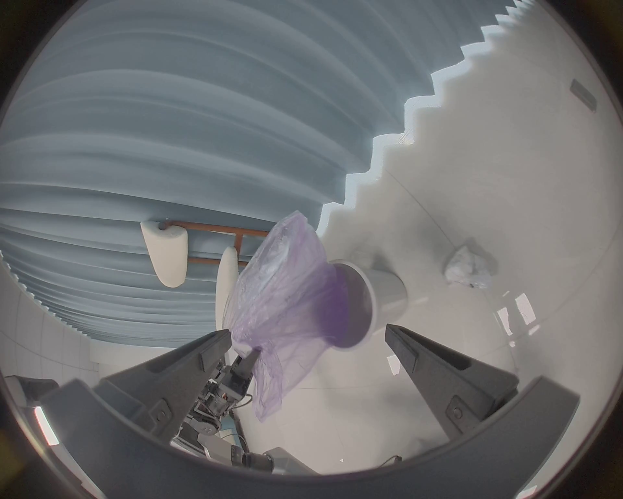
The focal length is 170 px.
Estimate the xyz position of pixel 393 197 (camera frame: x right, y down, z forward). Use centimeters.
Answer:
(30.0, -19.1, 55.7)

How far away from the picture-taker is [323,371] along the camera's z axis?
0.723 metres

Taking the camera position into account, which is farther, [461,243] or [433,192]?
[433,192]

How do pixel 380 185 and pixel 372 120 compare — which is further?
pixel 380 185

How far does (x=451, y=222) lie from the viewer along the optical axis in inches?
15.59

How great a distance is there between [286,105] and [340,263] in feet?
1.462

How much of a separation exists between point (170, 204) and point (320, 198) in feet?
2.051

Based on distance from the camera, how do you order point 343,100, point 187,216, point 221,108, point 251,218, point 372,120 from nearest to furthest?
1. point 221,108
2. point 343,100
3. point 372,120
4. point 187,216
5. point 251,218

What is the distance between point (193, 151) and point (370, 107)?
0.542m

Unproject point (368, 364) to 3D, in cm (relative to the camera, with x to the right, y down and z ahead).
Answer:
(22.0, 43.7, 54.6)

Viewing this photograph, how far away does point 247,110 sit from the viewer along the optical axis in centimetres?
35.7

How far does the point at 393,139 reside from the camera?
0.551 m

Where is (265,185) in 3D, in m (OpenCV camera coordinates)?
(-0.177, -0.258, 0.637)

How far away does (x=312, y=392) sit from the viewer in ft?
2.507

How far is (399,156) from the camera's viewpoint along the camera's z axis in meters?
0.536

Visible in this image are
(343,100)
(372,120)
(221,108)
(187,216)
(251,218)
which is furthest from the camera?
(251,218)

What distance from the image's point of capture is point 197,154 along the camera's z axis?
1.298ft

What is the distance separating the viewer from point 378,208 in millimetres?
605

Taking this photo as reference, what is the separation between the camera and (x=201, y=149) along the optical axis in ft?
1.230

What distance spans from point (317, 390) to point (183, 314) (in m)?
1.269

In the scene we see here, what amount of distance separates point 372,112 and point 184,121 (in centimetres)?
56.7

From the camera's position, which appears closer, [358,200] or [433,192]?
[433,192]

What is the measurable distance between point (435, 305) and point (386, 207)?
1.219 feet
